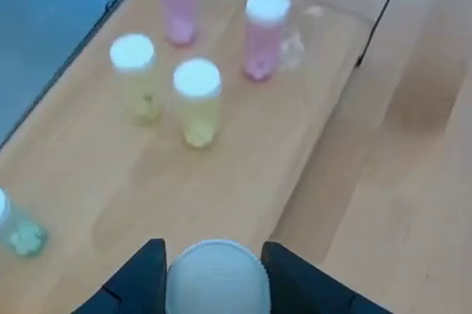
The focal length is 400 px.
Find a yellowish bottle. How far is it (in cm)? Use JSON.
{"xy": [197, 74], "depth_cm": 22.6}
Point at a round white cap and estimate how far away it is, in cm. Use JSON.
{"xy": [219, 282], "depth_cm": 9.4}
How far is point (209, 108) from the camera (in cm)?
23.7
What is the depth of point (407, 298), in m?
0.27
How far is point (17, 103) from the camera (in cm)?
142.8
